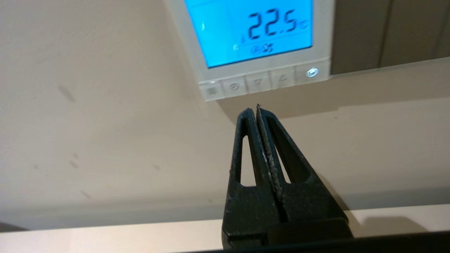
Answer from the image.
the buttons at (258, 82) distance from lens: 6 in.
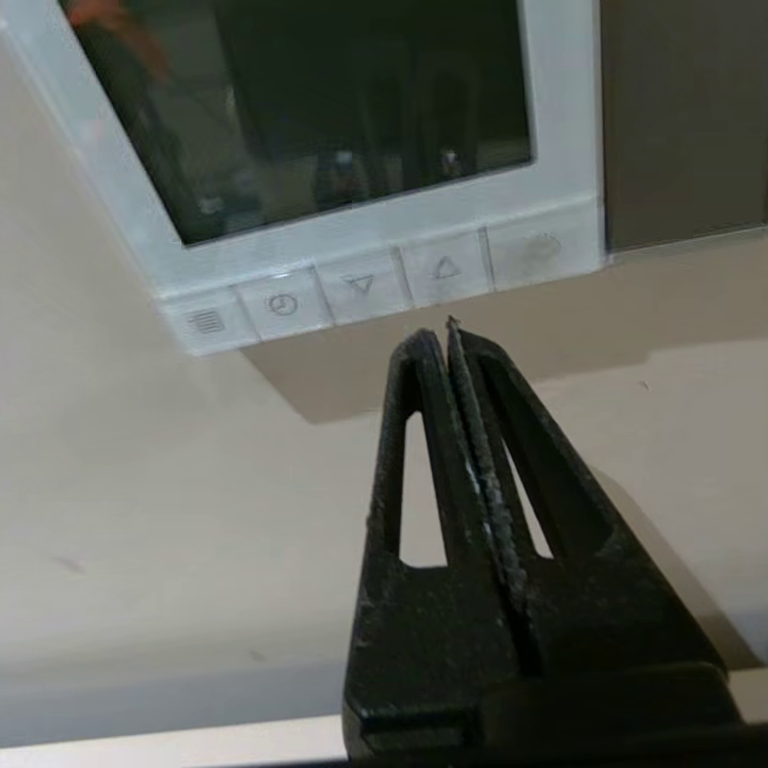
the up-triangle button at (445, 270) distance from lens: 5 in.
